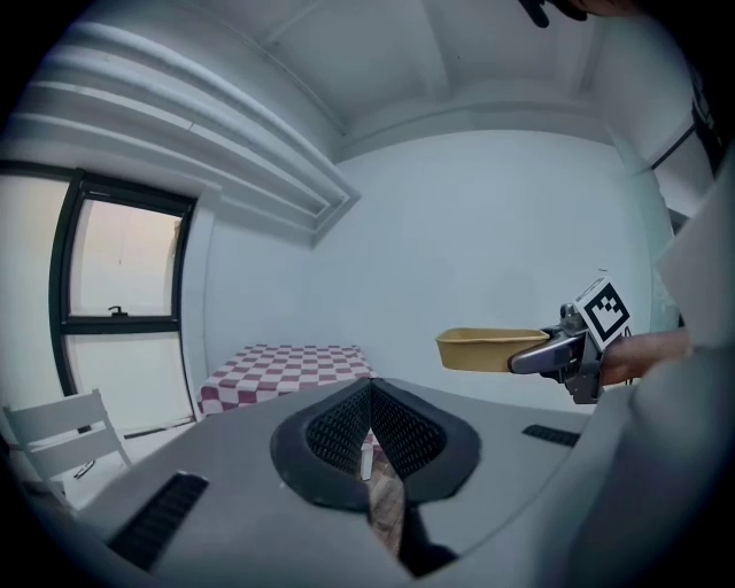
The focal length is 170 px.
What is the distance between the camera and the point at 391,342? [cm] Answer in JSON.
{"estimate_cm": 122.4}
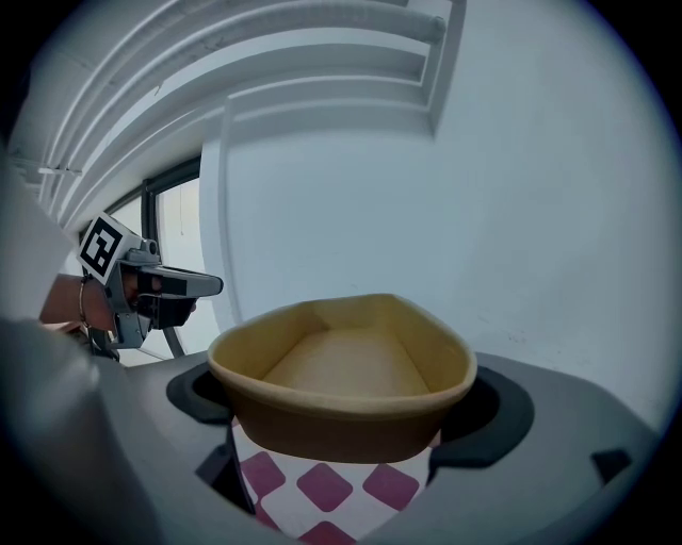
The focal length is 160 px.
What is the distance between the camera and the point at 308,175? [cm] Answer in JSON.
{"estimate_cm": 57.4}
